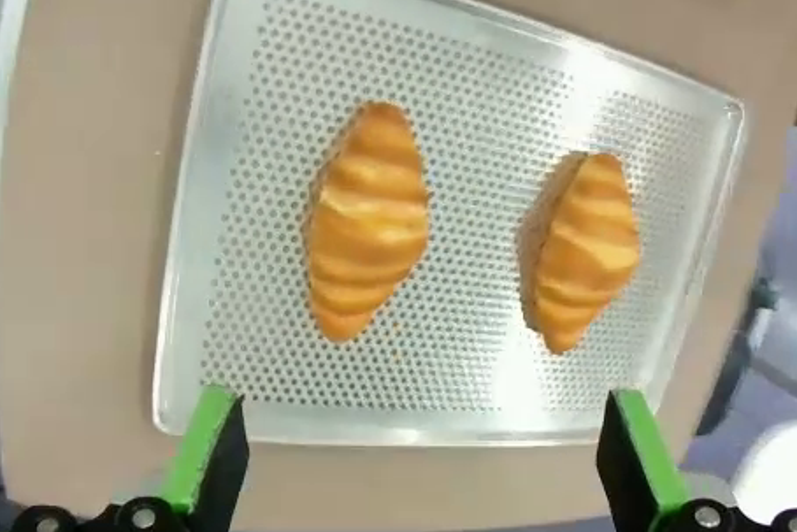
The camera depth at the perforated tray is 359 mm.
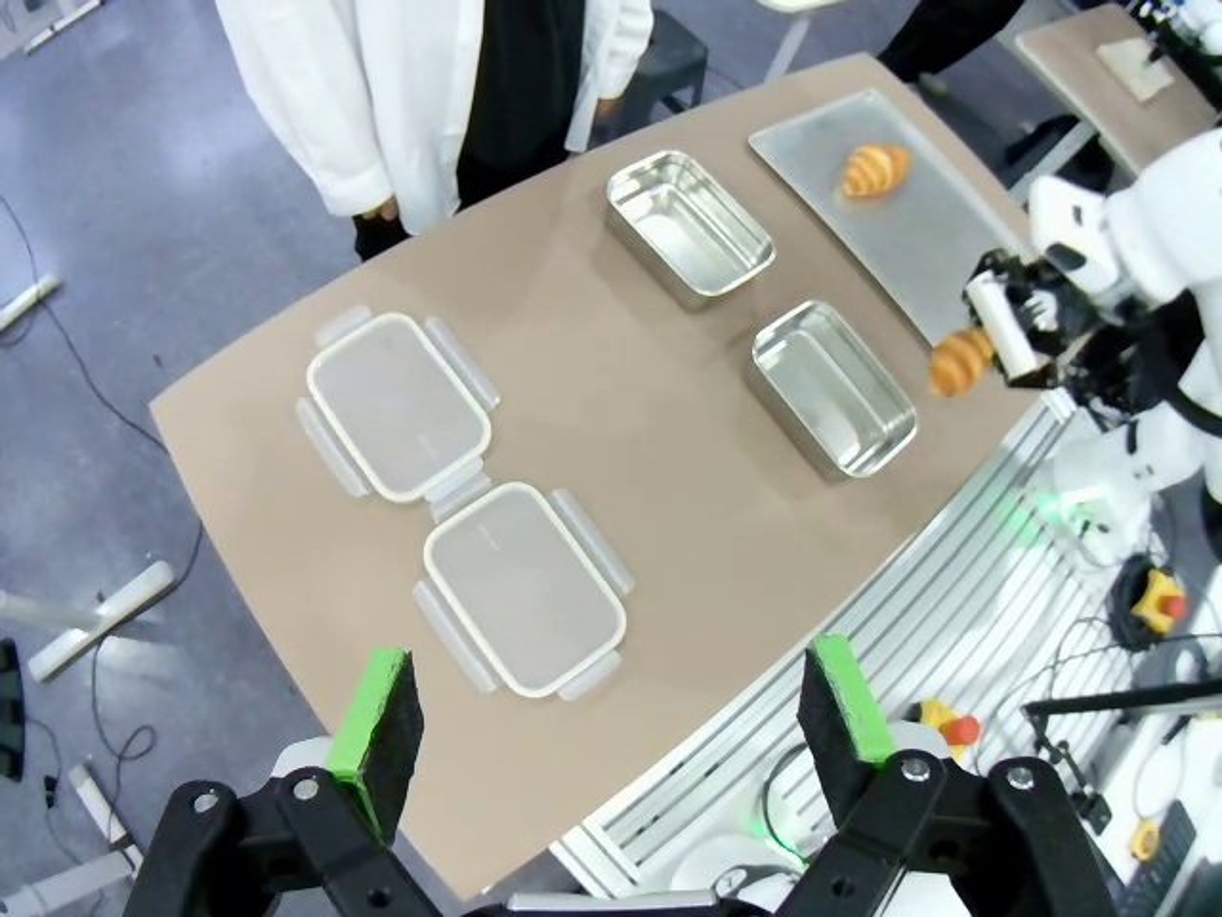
The camera depth at the croissant seen at (x=875, y=170) is 831 mm.
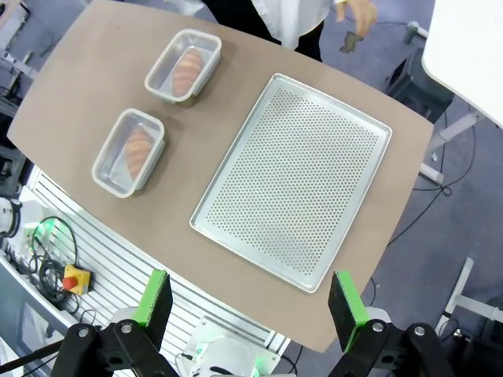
The camera depth at the perforated metal tray is 604 mm.
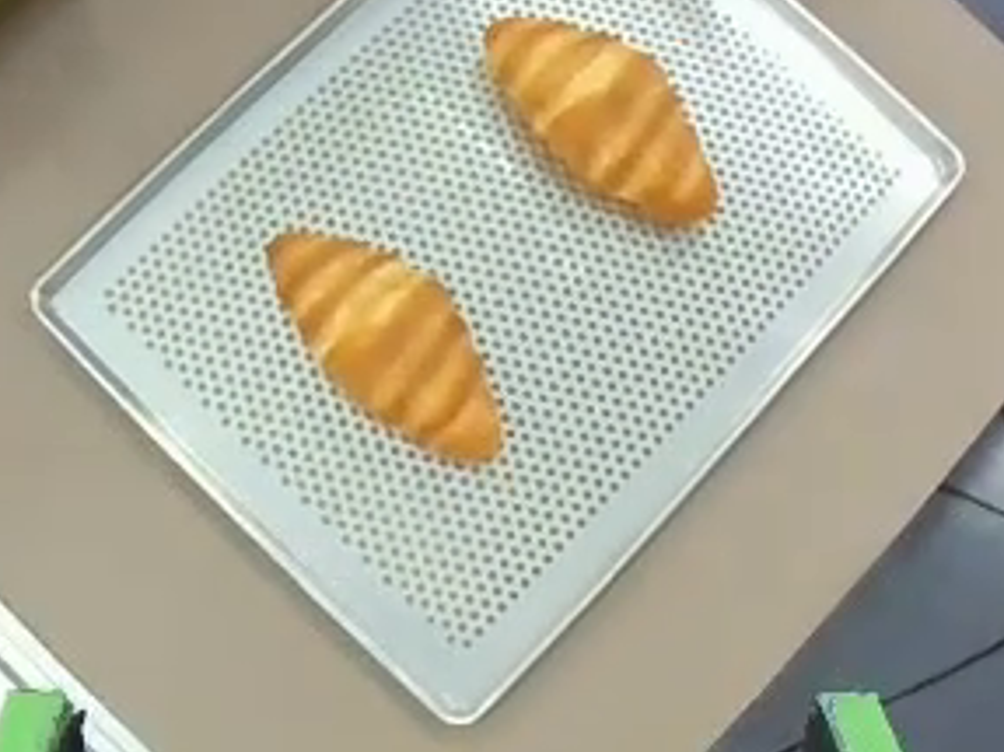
The camera depth at the perforated tray is 637 mm.
